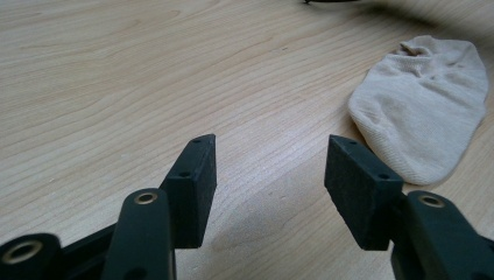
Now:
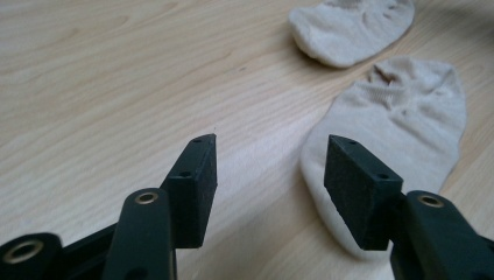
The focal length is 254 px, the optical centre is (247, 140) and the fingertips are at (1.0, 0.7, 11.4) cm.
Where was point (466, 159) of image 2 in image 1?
[492, 116]
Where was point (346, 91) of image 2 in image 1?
[379, 63]
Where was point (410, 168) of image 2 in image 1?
[443, 120]
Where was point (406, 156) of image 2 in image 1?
[438, 111]
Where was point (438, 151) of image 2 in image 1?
[467, 106]
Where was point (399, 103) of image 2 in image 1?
[426, 72]
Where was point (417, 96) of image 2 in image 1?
[442, 67]
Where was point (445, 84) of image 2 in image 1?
[466, 58]
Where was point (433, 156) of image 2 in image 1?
[463, 111]
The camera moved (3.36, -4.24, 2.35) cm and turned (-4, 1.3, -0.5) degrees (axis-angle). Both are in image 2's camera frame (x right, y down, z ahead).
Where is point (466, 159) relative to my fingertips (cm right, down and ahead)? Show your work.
In image 1: (492, 116)
Lens distortion: small
Corrected for the turn = (492, 116) rotated by (4, -1.3, 0.5) degrees = (483, 101)
Parallax in y = 101 - 159 = -58 px
Pixels from centre = 101 - 140 = -39 px
Depth = (focal length * move down - pixels from centre * move ahead) / parallax = (254 * (-4.24) - (-39) * 2.35) / (-58) = (-1076.96 - (-91.65)) / (-58) = -985.31 / (-58) = 17.0 cm
Right of the camera ≈ 14.9 cm
Down from the camera ≈ 1.3 cm
From the fingertips = (right, down, depth) - fingertips = (14.9, 1.3, 17.0) - (1.0, 0.7, 11.4) = (13.9, 0.6, 5.6) cm
Between the fingers? no
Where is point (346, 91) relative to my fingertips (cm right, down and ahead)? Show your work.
In image 1: (379, 63)
Lens distortion: small
Corrected for the turn = (379, 63) rotated by (4, -1.3, 0.5) degrees = (376, 45)
Parallax in y = 45 - 91 = -46 px
Pixels from centre = 45 - 140 = -95 px
Depth = (focal length * move down - pixels from centre * move ahead) / parallax = (254 * (-4.24) - (-95) * 2.35) / (-46) = (-1076.96 - (-223.25)) / (-46) = -853.71 / (-46) = 18.6 cm
Right of the camera = (x - centre x) * depth / focal length = (346 - 247) * 18.6 / 254 = 7.2 cm
Down from the camera = (y - centre y) * depth / focal length = (91 - 140) * 18.6 / 254 = -3.6 cm
From the fingertips = (right, down, depth) - fingertips = (7.2, -3.6, 18.6) - (1.0, 0.7, 11.4) = (6.2, -4.3, 7.2) cm
Between the fingers? no
